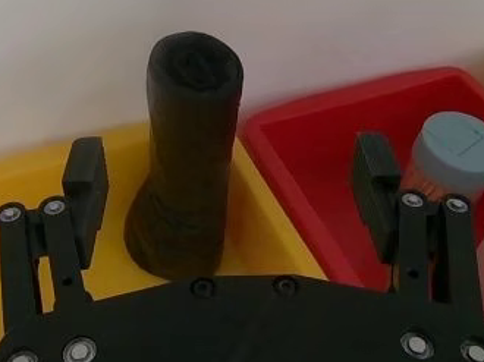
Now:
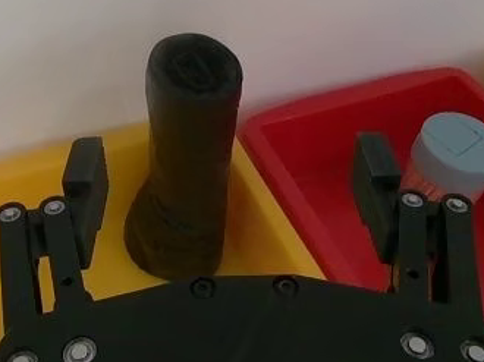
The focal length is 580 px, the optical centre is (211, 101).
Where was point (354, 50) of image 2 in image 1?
[354, 49]
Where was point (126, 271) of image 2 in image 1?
[127, 271]
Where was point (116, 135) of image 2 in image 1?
[116, 135]
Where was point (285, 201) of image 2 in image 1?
[285, 200]
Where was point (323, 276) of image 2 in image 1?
[324, 276]
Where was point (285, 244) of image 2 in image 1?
[285, 243]
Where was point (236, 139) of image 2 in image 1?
[237, 138]
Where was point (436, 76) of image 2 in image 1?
[436, 76]
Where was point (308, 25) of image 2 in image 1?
[309, 24]
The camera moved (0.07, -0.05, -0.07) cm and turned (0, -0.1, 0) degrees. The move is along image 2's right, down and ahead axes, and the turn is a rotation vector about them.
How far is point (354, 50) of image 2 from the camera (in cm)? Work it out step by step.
Match in image 1: (354, 49)
Lens distortion: small
With the camera's turn undone = (354, 49) rotated by (0, 0.1, 0) degrees = (355, 49)
Disparity in x = 355 − 354 = 1 px, too small to triangulate
Depth ≈ 40.2 cm
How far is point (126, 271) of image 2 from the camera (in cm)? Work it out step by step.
Match in image 1: (127, 271)
Lens distortion: small
With the camera's turn undone = (127, 271) rotated by (0, 0.1, 0) degrees = (128, 271)
Disparity in x = 128 − 126 = 2 px, too small to triangulate
Depth ≈ 37.2 cm
